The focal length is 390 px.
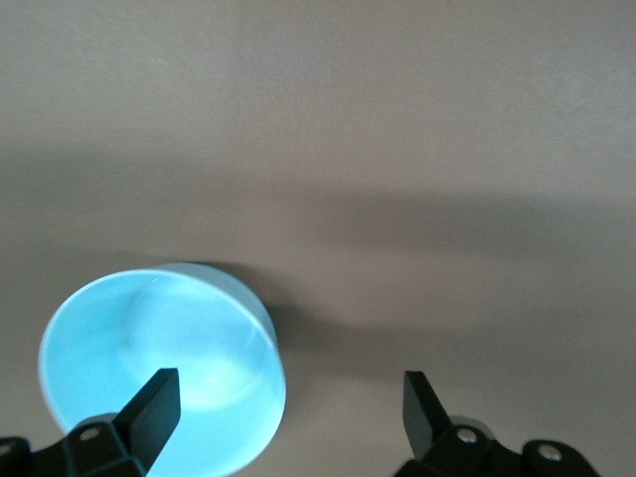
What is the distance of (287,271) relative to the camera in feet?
0.701

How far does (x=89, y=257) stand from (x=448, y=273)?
201 millimetres

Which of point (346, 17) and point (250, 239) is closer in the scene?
point (346, 17)

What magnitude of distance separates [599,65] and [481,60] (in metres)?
0.056

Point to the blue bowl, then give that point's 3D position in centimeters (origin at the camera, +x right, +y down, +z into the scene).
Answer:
(158, 348), at (-9.5, 6.4, 22.5)

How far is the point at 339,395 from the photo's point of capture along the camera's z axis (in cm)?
23.3

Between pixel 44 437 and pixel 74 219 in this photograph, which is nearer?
pixel 74 219

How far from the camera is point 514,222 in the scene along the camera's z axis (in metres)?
0.202

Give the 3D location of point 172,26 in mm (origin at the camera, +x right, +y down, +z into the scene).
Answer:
(-72, -103, 184)

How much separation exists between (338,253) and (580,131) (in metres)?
0.136

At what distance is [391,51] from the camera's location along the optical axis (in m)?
0.183

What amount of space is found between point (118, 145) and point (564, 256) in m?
0.244

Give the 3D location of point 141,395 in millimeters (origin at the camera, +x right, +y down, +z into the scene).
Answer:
(-59, 51, 126)

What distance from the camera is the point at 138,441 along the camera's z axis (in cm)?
11.5

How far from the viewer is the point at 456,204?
0.201 m

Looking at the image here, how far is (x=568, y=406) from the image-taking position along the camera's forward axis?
0.751 ft

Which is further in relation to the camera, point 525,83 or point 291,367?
point 291,367

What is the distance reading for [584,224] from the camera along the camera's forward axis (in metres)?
0.201
